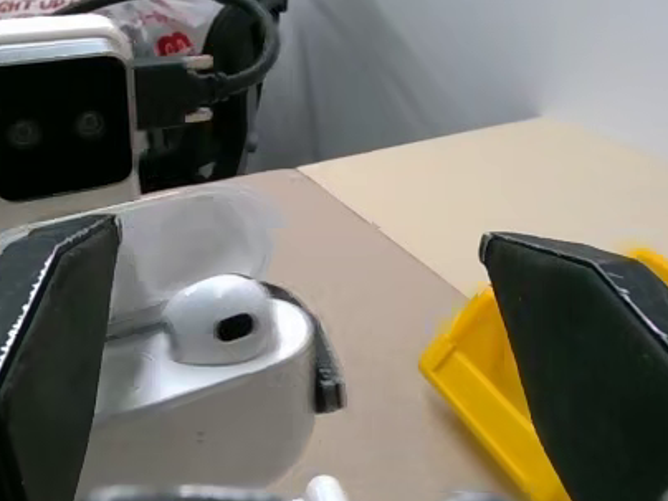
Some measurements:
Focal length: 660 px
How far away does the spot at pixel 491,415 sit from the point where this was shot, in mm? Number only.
370
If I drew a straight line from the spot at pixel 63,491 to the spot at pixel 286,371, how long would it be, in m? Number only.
0.061
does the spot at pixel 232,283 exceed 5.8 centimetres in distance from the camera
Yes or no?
yes
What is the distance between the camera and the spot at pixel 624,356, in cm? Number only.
7.4
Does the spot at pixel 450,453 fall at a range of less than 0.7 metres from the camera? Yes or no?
yes
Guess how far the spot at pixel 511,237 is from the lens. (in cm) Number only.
10.2
